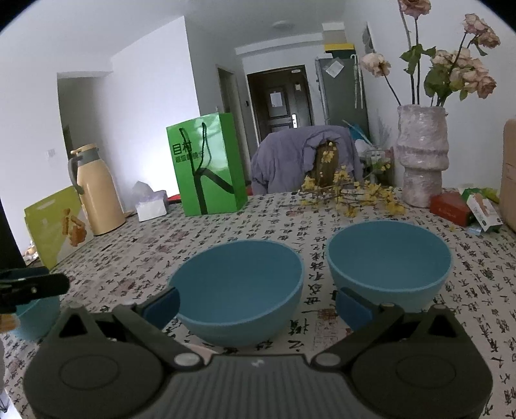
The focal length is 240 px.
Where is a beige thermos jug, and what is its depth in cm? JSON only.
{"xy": [95, 190], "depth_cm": 66.9}
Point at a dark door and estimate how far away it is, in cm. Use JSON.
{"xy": [279, 100], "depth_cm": 442.1}
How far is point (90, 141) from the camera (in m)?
3.204
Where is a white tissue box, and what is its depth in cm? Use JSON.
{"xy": [152, 206], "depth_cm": 74.2}
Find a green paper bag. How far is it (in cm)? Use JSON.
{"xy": [210, 168], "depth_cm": 62.9}
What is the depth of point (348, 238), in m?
0.301
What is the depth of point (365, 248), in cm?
30.6
